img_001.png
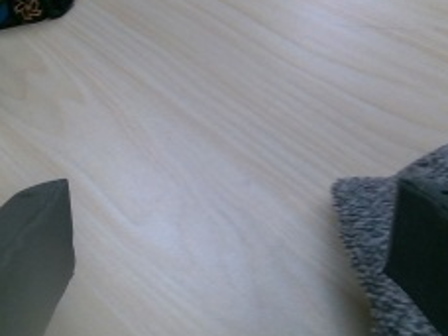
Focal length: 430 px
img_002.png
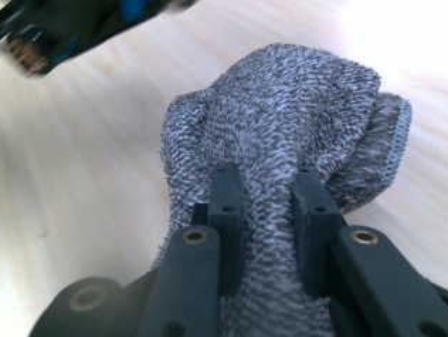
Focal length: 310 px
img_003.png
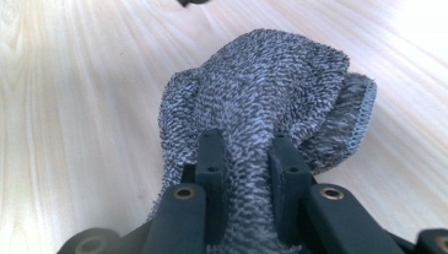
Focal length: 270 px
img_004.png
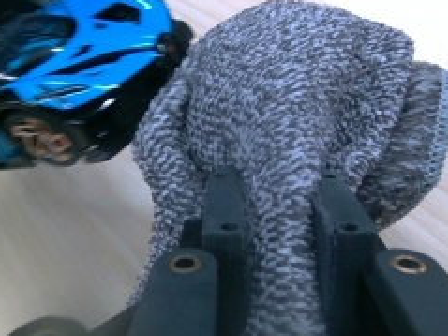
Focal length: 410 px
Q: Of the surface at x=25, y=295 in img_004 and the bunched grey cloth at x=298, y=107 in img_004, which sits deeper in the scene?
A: surface at x=25, y=295 in img_004
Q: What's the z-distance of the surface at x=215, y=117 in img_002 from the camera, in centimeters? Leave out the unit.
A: 11.6
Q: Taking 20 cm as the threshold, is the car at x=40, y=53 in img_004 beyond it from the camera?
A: No.
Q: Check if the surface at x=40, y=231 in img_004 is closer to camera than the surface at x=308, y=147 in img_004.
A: No.
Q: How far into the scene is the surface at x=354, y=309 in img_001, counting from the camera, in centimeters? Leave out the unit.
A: 16.0
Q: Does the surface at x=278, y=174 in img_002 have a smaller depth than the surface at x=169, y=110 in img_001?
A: Yes.
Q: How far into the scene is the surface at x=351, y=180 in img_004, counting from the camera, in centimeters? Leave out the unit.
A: 10.0
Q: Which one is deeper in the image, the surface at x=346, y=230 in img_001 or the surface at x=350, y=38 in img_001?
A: surface at x=350, y=38 in img_001
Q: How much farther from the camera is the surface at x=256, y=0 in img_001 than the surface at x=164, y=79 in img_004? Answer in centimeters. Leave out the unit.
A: 16.1
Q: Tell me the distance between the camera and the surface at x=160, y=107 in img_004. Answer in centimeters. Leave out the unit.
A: 10.7
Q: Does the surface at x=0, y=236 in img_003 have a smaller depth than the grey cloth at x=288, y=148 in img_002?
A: No.
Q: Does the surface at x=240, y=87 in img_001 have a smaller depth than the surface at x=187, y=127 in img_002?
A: No.
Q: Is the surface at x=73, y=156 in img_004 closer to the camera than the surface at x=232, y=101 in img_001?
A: Yes.
